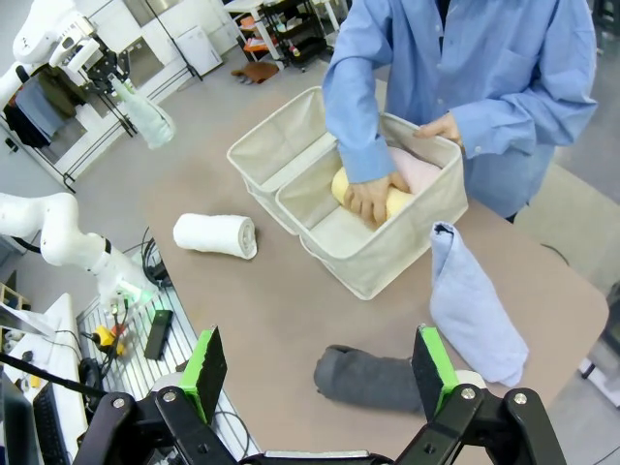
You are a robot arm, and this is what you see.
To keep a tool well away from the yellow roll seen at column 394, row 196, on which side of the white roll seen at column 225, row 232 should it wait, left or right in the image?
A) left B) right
A
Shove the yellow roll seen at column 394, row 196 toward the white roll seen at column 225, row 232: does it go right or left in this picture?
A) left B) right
A
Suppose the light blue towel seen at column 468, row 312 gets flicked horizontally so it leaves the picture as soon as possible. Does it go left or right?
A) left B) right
B
